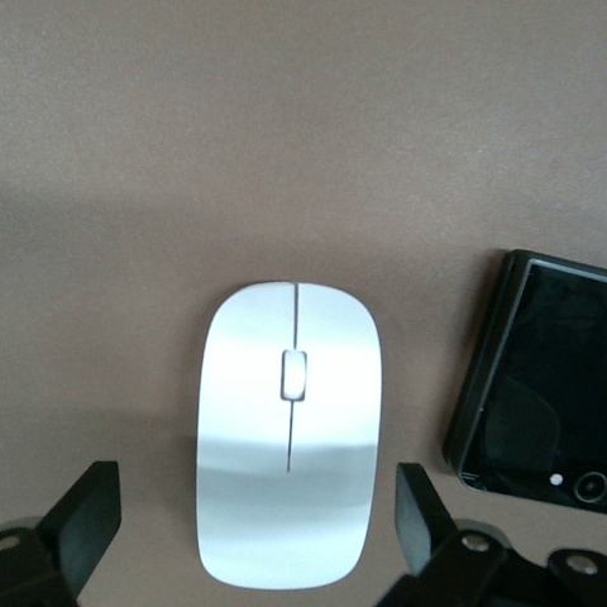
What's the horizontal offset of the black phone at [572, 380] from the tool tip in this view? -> right 0.106m
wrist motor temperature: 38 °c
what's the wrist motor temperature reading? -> 38 °c
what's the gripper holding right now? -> nothing
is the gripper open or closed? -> it's open, with a wide gap between the two black fingers.
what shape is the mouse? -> a rounded oblong
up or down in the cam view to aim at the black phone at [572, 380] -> up
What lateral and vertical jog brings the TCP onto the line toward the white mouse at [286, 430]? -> right 0.010m / up 0.027m
